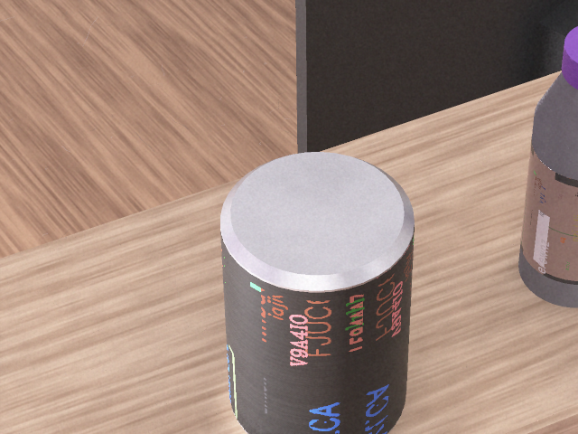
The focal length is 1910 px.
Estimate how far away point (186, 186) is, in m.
1.649
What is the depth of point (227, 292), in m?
0.739
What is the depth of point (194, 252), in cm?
86.2
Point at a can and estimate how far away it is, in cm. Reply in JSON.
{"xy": [317, 296], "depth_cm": 70.3}
